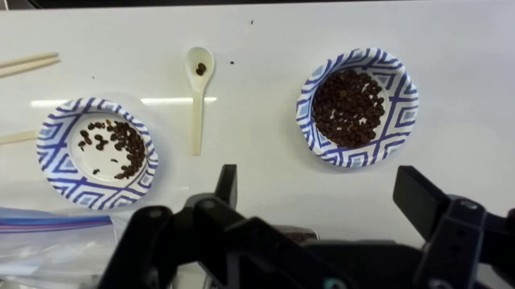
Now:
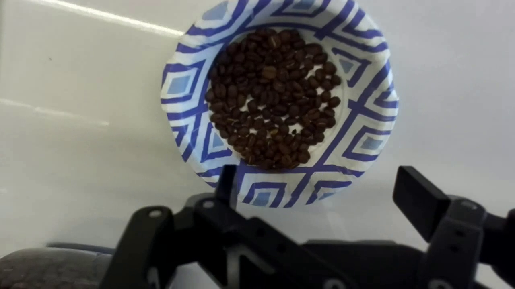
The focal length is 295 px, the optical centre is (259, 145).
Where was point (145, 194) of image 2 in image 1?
[282, 183]
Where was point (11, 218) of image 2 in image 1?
hidden
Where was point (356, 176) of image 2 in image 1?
[406, 135]
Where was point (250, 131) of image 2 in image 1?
[337, 128]
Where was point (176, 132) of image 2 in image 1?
[305, 134]
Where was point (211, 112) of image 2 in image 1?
[315, 123]
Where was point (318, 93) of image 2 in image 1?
[371, 98]
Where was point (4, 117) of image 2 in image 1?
[205, 154]
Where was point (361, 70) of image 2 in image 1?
[391, 79]
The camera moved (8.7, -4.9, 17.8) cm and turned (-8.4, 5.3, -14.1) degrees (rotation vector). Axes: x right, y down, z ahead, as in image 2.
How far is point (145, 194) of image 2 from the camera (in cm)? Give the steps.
In image 1: (282, 183)
Lens distortion: small
Corrected for the turn = (282, 183) rotated by (8.4, -5.3, 14.1) degrees = (250, 141)
Shift in x = 250 - 145 = 105 px
Pixels from centre = 250 - 259 = -9 px
Depth = (focal length * move right - pixels from centre * move ahead) / shift = (295 * 8.7 - (-9) * 17.8) / 105 = (2566.5 - (-160.2)) / 105 = 2726.7 / 105 = 26.0 cm
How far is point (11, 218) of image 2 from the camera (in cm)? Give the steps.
In image 1: hidden, so can't triangulate
Depth by eye: about 26.6 cm
